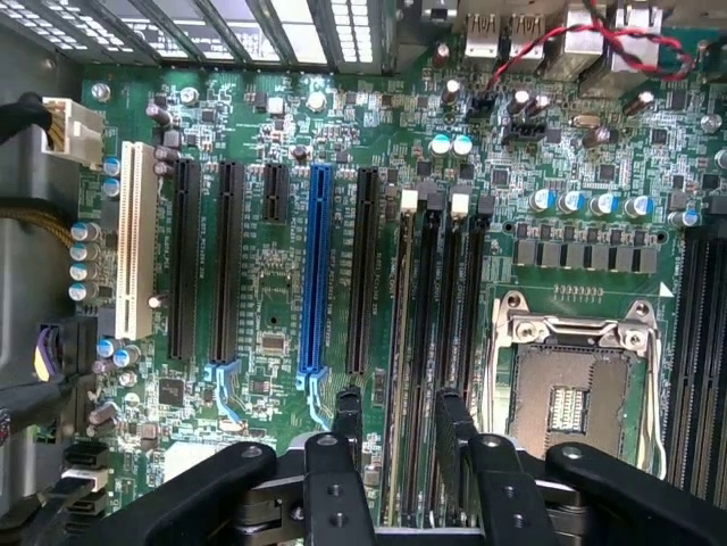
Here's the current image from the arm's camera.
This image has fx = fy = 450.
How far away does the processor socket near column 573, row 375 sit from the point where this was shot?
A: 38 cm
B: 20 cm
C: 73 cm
B
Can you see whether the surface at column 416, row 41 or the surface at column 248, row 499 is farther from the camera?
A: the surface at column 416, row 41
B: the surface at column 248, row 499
A
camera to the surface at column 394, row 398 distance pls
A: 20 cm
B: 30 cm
A
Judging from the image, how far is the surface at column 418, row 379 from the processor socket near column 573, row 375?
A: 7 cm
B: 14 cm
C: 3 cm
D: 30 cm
A
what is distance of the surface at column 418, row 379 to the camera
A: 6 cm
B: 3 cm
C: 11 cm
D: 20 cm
D
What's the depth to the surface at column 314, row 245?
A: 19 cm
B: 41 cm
A
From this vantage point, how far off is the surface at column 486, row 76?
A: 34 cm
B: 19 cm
B
